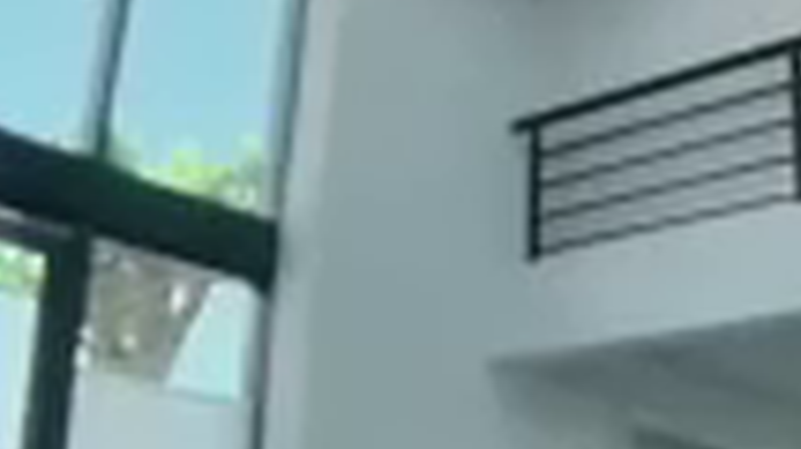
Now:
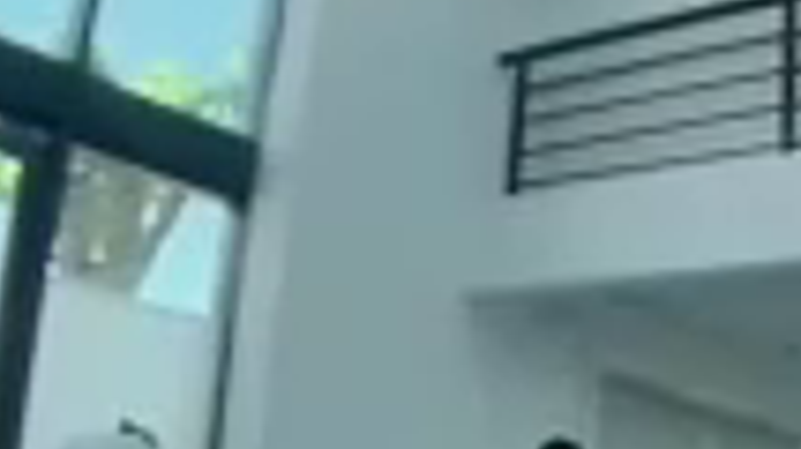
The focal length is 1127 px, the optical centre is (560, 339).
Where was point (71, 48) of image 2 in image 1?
[89, 141]
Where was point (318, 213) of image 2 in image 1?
[340, 290]
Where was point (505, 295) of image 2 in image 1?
[530, 360]
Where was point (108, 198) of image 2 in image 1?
[134, 286]
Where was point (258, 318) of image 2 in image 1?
[287, 397]
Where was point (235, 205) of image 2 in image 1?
[260, 287]
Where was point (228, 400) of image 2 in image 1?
out of view
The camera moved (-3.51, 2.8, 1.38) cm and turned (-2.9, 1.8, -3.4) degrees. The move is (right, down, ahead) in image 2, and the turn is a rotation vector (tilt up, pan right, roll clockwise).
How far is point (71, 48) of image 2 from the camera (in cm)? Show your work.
In image 1: (89, 141)
Lens distortion: too large to triangulate
Estimated depth: about 402.7 cm
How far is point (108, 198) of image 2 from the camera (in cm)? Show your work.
In image 1: (134, 286)
Lens distortion: too large to triangulate
Estimated depth: about 412.9 cm
